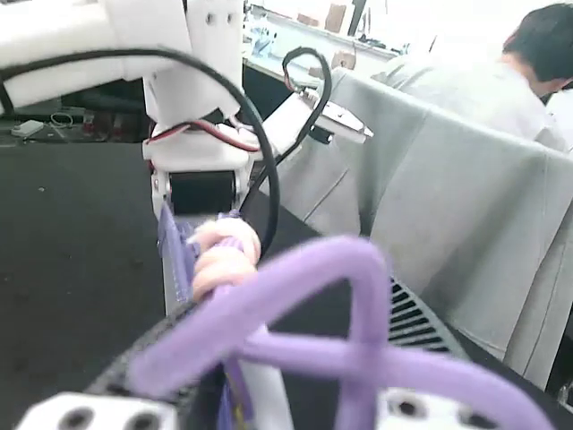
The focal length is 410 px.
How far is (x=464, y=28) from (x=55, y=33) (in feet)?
8.592

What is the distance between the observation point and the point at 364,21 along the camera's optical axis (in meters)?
2.799

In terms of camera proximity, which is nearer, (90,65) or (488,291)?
(90,65)

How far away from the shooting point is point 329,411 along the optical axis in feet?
1.193

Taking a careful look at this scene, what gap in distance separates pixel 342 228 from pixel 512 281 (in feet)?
0.982

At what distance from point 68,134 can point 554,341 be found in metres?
2.336

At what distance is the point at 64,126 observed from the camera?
2298 mm

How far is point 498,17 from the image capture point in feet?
7.204

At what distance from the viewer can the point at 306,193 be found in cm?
81.3

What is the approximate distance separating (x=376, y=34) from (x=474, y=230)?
241.2cm

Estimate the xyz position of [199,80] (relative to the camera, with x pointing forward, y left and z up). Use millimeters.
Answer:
(264, 54, 85)

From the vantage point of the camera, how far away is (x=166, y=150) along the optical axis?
0.286 metres

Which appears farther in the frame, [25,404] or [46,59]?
[25,404]

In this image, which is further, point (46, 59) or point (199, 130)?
point (199, 130)

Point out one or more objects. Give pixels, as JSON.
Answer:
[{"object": "cord", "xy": [358, 296]}]

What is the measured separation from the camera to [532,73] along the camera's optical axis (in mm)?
847

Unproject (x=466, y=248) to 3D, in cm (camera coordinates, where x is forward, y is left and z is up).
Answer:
(71.0, -32.4, -6.7)

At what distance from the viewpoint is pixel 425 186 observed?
69.8 cm
